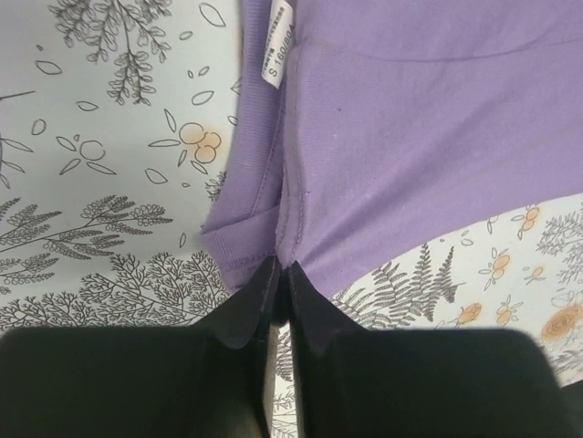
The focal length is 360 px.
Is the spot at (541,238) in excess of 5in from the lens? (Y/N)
Y.
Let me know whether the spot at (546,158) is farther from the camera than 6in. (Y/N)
Y.
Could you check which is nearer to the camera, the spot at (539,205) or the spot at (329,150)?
spot at (329,150)
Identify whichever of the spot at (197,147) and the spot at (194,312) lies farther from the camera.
spot at (194,312)
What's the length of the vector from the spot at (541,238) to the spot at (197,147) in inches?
9.1
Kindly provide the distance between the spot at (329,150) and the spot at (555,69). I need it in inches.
4.7
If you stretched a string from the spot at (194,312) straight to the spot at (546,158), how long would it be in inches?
8.1
